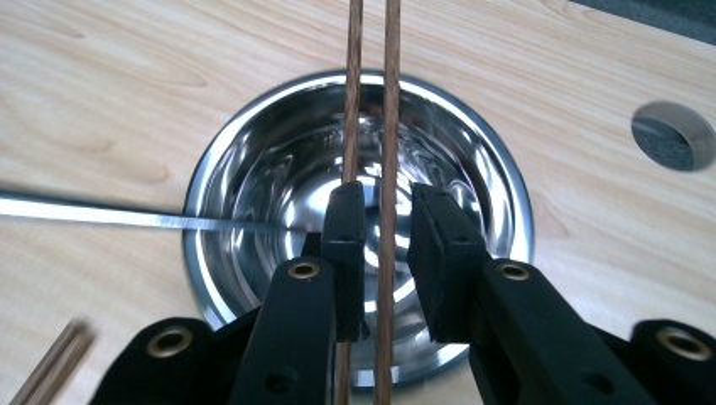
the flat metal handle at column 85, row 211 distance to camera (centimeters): 20
